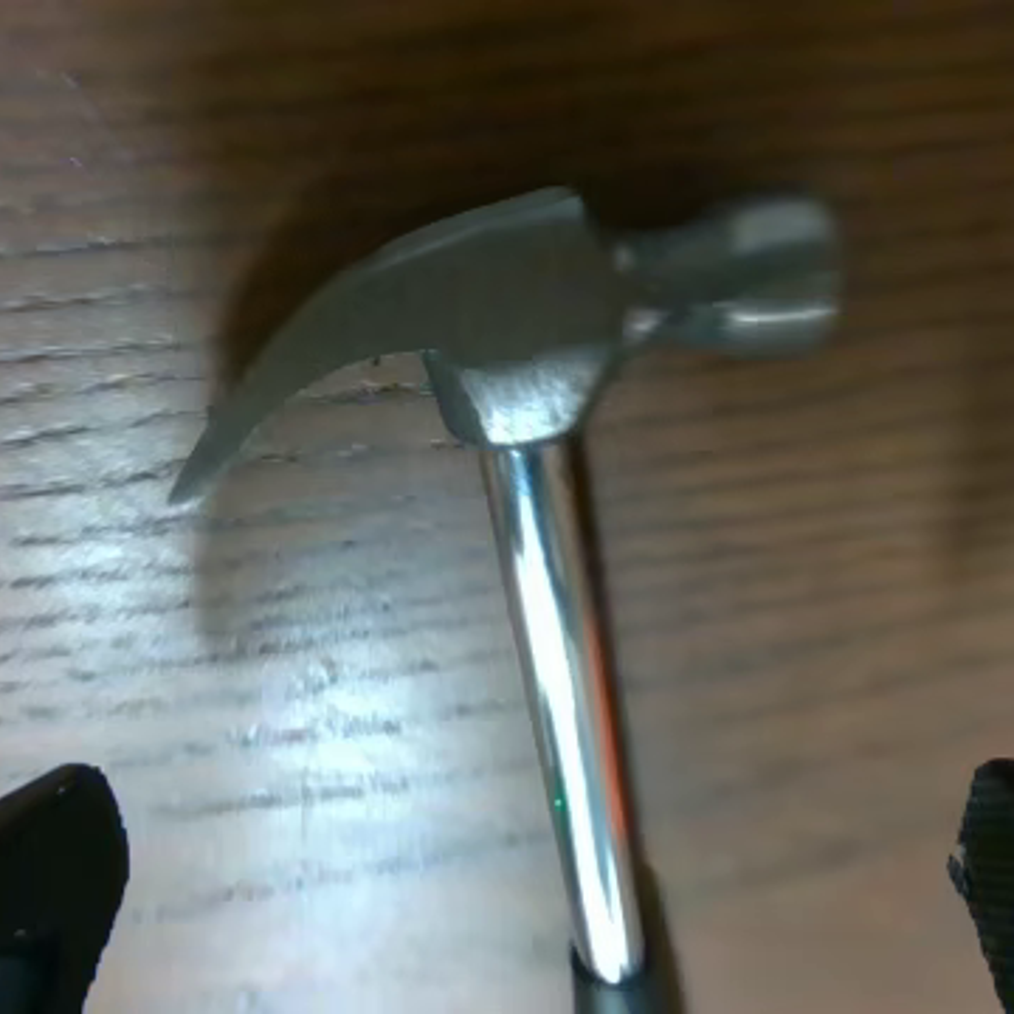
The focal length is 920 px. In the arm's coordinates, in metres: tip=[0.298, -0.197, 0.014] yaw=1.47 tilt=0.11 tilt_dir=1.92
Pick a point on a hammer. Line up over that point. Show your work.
Hammer: pixel (545, 564)
Going straight down, the gripper lands at: (504, 697)
Error right in the image ≈ 0.005 m
Error up in the image ≈ 0.022 m
Image right, in the arm's axes = (cos(yaw), sin(yaw)) = (cos(1.47), sin(1.47)) = (0.101, 0.995)
Image up, in the arm's axes = (-sin(yaw), cos(yaw)) = (-0.995, 0.101)
Move = error right × image right + error up × image up = 0.005 × (0.101, 0.995) + 0.022 × (-0.995, 0.101) = (-0.021, 0.007) m
New position = tip + move = (0.298, -0.197) + (-0.021, 0.007) = (0.277, -0.190) m
Distance to move = √((-0.021)² + 0.007²) = 0.022 m
Already lined up (within 0.02 m)? 0.022 ≥ 0.02, so no
